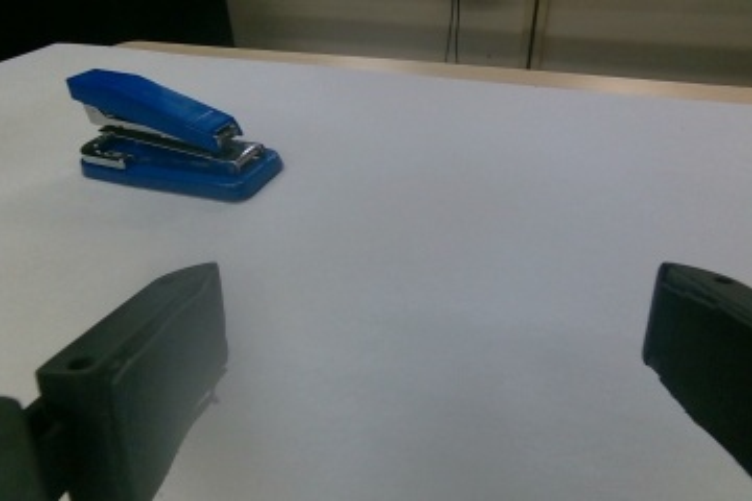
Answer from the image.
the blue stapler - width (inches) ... 2.3
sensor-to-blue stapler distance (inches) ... 10.7
